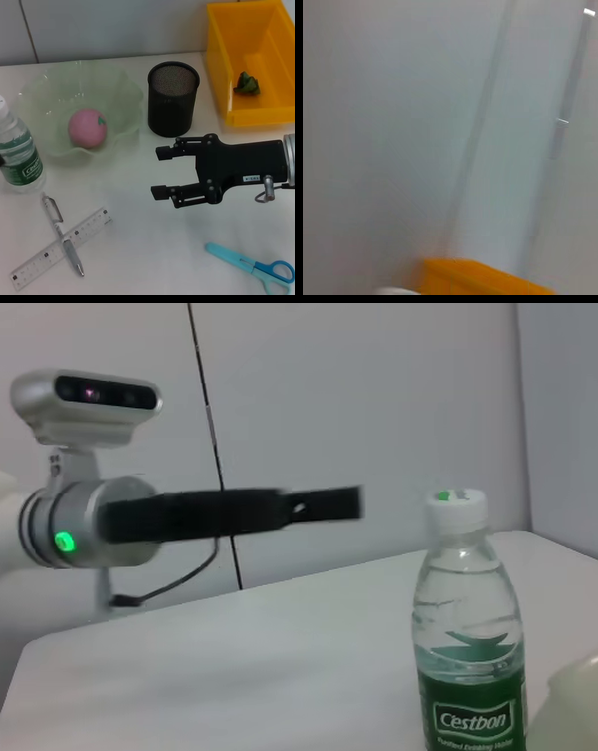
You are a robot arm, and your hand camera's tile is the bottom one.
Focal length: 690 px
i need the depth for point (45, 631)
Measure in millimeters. About 750 mm.
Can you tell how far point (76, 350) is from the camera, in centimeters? 68.7 cm, roughly.
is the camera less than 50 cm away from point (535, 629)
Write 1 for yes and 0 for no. 0
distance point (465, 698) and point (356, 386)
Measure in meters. I'd say 0.471 m.
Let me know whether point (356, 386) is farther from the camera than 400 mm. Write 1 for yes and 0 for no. 1
